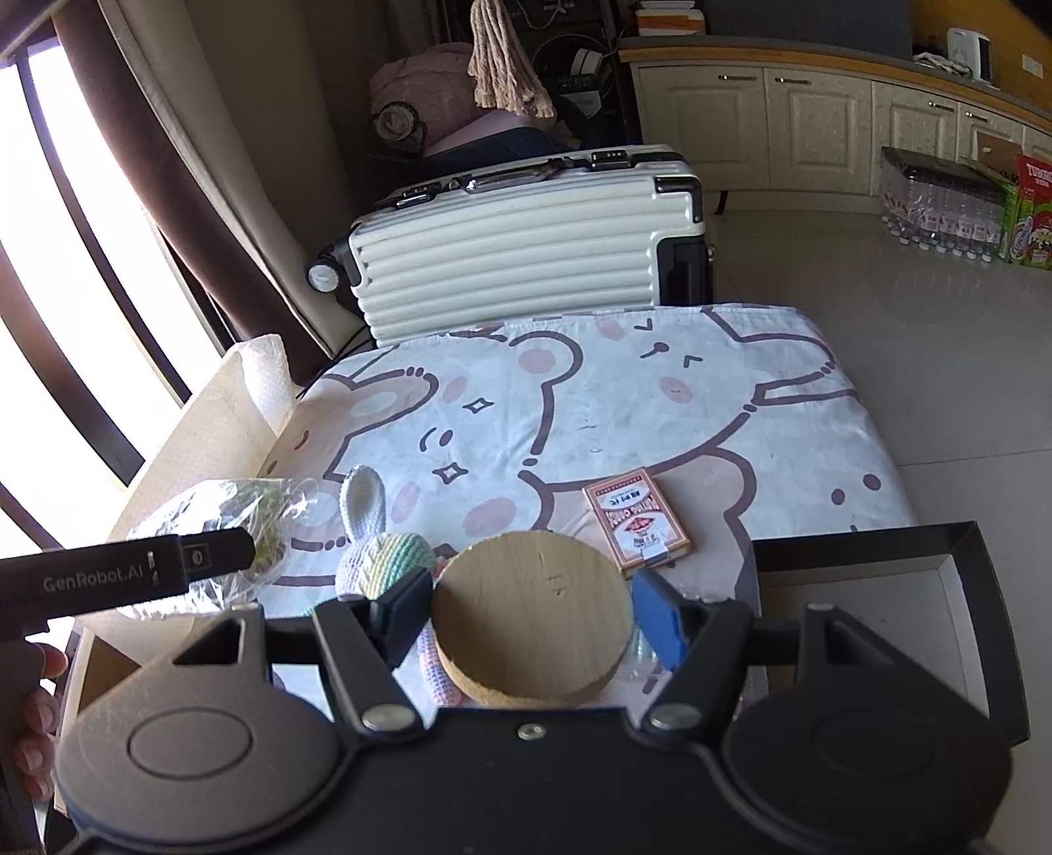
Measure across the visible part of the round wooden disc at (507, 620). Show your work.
Physical span ≈ 5.0 cm
Endpoints: (433, 624), (632, 614)
Span in the image = √((632 − 433)² + (624 − 614)²) = 199 px
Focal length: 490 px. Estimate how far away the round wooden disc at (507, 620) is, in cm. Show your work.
Distance = focal length × physical span / span in the image = 490 × 5.0 / 199 = 12.3 cm
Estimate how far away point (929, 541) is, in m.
0.275
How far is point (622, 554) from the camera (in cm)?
34.8
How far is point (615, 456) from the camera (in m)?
0.419
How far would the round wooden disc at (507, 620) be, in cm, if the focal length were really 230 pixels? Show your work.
Distance = focal length × physical span / span in the image = 230 × 5.0 / 199 = 5.8 cm
